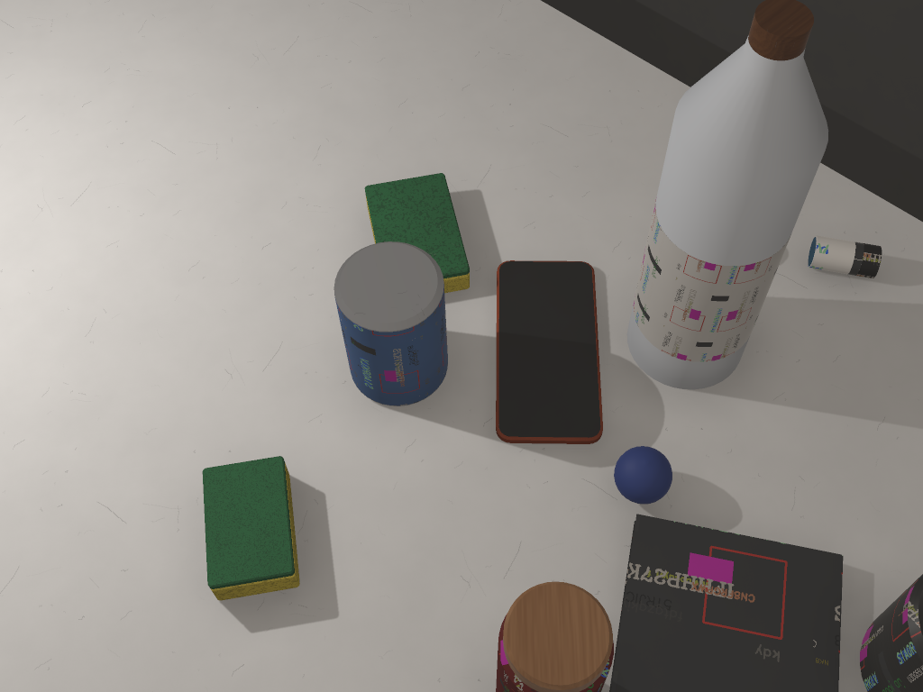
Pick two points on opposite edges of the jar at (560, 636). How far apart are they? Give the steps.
True size ≈ 5.8 cm
Opposite edges: (498, 636), (612, 636)
Size in the image = 612 − 498 = 114 px
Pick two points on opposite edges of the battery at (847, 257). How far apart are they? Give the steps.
True size ≈ 5.4 cm
Opposite edges: (809, 251), (879, 262)
Size in the image = √((879 − 809)² + (262 − 251)²) = 71 px
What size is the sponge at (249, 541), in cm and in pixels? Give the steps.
True size ≈ 9.0 cm
Opposite edges: (242, 462), (254, 594)
Size in the image = √((254 − 242)² + (594 − 462)²) = 133 px
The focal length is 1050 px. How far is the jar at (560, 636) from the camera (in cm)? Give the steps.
Distance = focal length × true size / size in the image = 1050 × 5.8 / 114 = 53.4 cm
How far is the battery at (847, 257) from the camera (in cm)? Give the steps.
Distance = focal length × true size / size in the image = 1050 × 5.4 / 71 = 79.9 cm
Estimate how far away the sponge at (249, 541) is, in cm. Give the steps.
Distance = focal length × true size / size in the image = 1050 × 9.0 / 133 = 71.1 cm
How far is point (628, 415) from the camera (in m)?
0.768
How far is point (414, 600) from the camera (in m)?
0.697
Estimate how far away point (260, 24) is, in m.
0.998
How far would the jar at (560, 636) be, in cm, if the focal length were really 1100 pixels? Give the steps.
Distance = focal length × true size / size in the image = 1100 × 5.8 / 114 = 56.0 cm
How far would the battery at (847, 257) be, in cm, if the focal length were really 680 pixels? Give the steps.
Distance = focal length × true size / size in the image = 680 × 5.4 / 71 = 51.7 cm
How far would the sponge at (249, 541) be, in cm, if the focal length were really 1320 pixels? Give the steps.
Distance = focal length × true size / size in the image = 1320 × 9.0 / 133 = 89.3 cm
